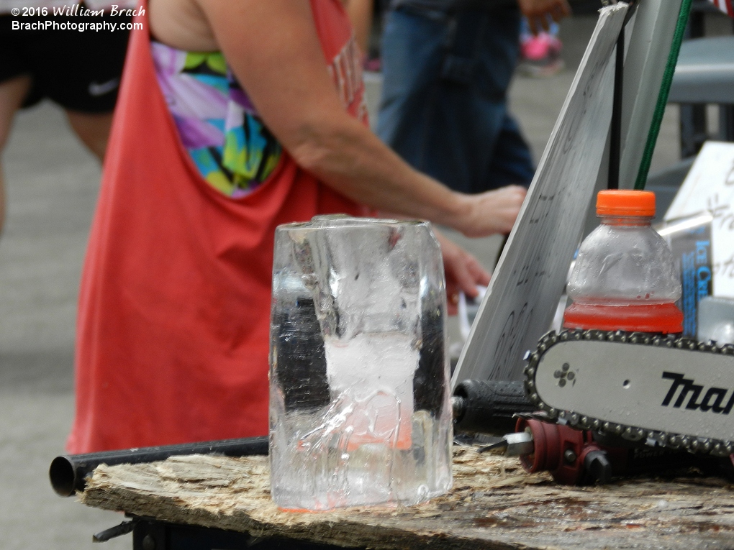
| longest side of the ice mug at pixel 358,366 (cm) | 19.4 |
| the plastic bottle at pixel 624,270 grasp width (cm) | 7.8 |
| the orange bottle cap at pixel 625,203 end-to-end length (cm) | 4.1 |
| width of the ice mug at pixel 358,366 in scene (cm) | 11.9 |
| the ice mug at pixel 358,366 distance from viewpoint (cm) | 111.0 |
